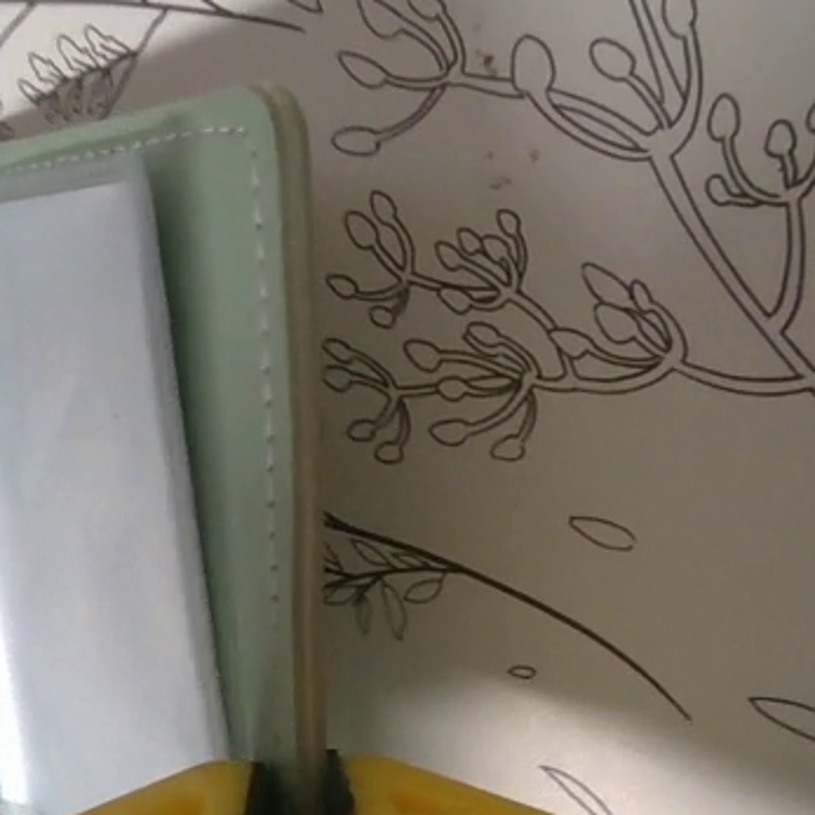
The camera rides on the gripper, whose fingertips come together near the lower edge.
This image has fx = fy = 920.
* **distance, fingertips to the card holder seen at [233, 311]:** 5 cm
